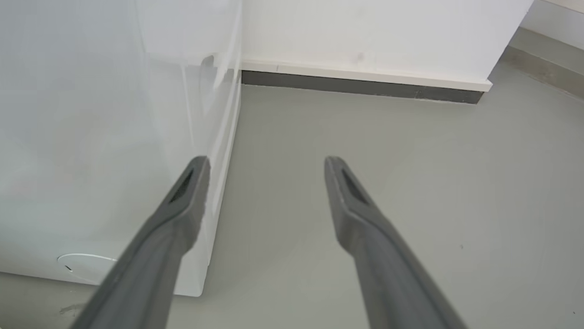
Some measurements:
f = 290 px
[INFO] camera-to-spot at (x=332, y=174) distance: 10.5 cm
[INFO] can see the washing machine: yes
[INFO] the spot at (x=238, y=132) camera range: 69.2 cm
